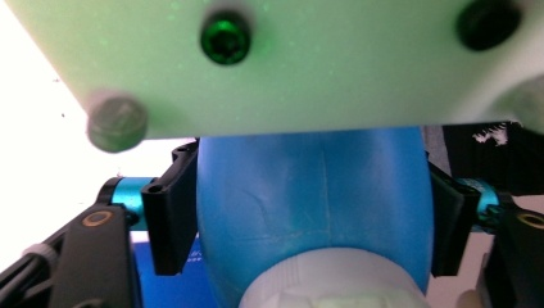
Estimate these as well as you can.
measured distance point (246, 180) to point (77, 127) (centimetres): 26.8
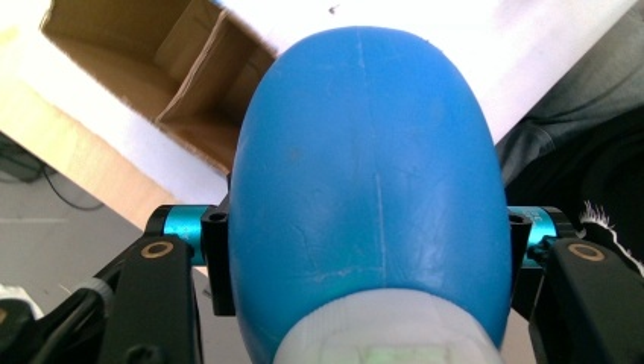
measured distance point (81, 138) to point (233, 203) (centimetres): 45.6
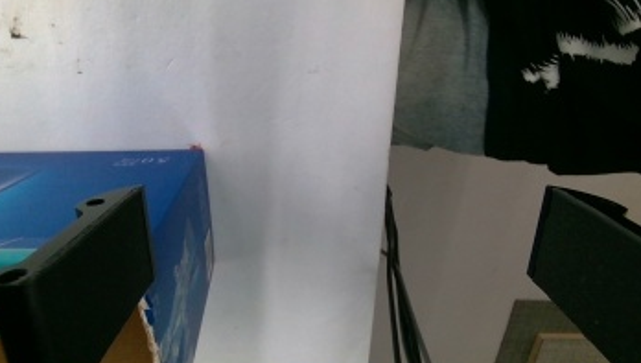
measured distance point (299, 35) to point (142, 159) (centimetres): 13.7
